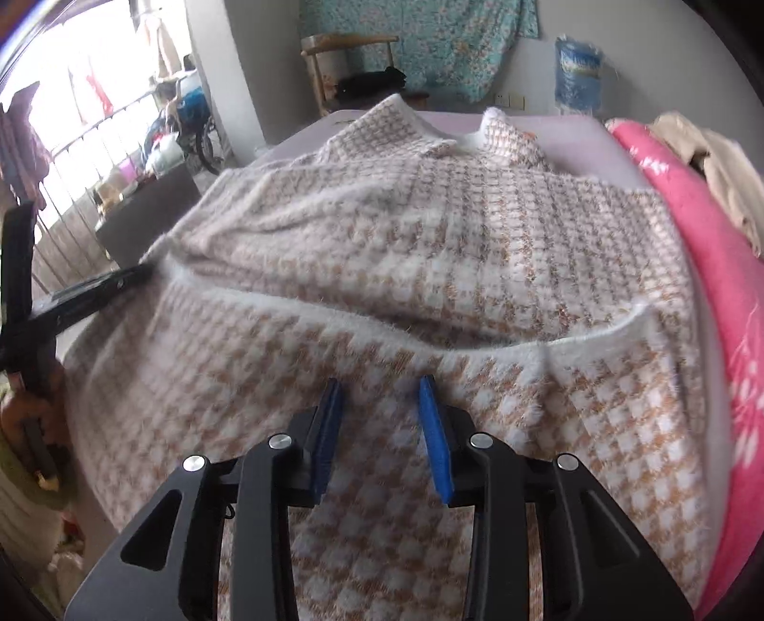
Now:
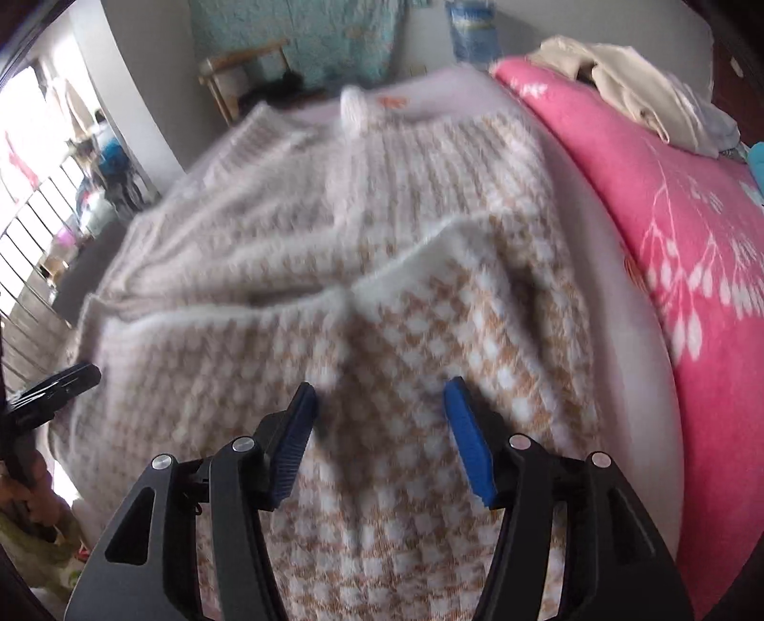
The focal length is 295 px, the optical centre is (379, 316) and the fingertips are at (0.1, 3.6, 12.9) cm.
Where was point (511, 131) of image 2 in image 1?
[656, 214]
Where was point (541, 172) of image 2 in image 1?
[685, 271]
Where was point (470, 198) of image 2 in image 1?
[631, 280]
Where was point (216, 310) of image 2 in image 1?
[370, 326]
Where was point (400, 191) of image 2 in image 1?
[575, 250]
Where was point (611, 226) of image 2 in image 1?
[717, 333]
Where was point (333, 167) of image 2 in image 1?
[490, 193]
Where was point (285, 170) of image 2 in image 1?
[437, 177]
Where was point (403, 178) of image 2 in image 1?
[574, 236]
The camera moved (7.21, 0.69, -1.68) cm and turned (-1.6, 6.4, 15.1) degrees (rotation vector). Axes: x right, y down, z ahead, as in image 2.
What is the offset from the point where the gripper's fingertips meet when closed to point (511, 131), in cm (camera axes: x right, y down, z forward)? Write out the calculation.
Match in image 1: (656, 214)
Lens distortion: too large to triangulate
Depth: about 18.2 cm
Right of the camera: about 10.5 cm
Down from the camera: about -14.7 cm
Offset = (right, down, depth) - fingertips = (10.5, -14.7, 18.2) - (0.1, 3.6, 12.9) = (10.4, -18.3, 5.3) cm
Would closing now pinch that exact spot? no
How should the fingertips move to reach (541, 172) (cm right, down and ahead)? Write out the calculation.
Match in image 1: (685, 271)
Lens distortion: too large to triangulate
Depth: about 14.6 cm
Right of the camera: about 10.0 cm
Down from the camera: about -8.9 cm
Offset = (right, down, depth) - fingertips = (10.0, -8.9, 14.6) - (0.1, 3.6, 12.9) = (9.9, -12.5, 1.7) cm
Would closing now pinch that exact spot? no
